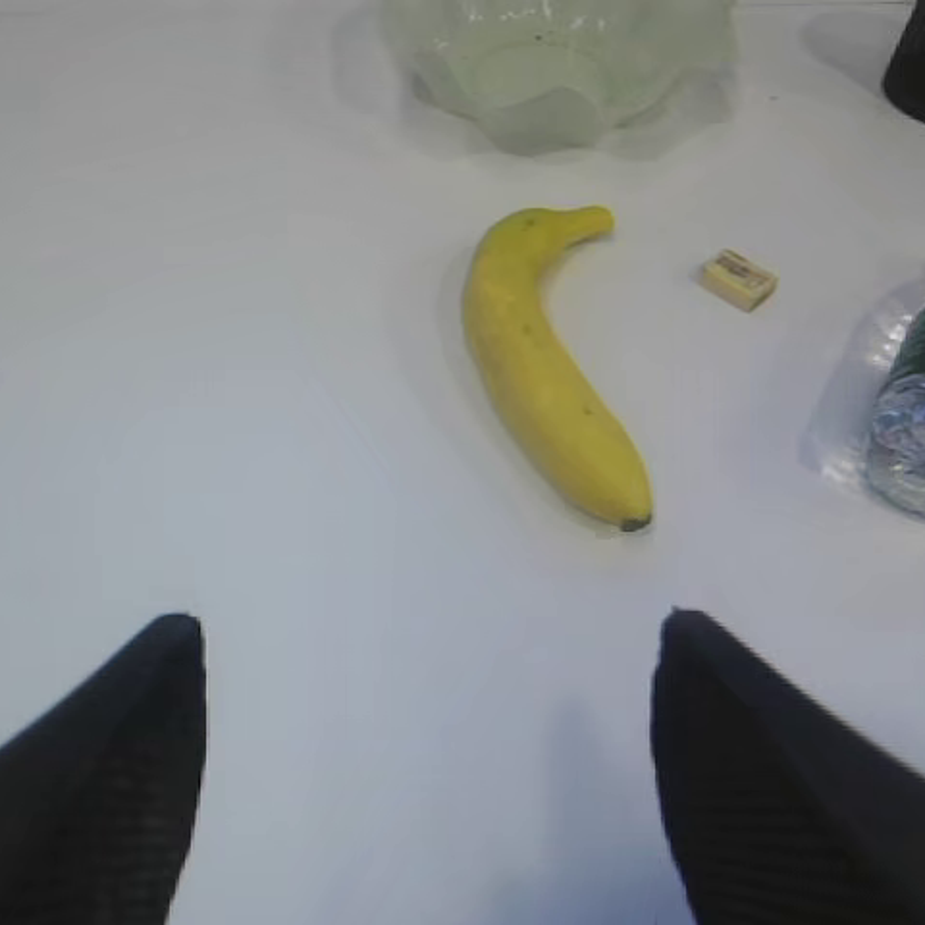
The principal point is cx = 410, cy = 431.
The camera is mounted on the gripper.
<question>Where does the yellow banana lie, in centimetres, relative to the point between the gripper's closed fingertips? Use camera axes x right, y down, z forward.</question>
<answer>(5.4, -4.5, 27.5)</answer>
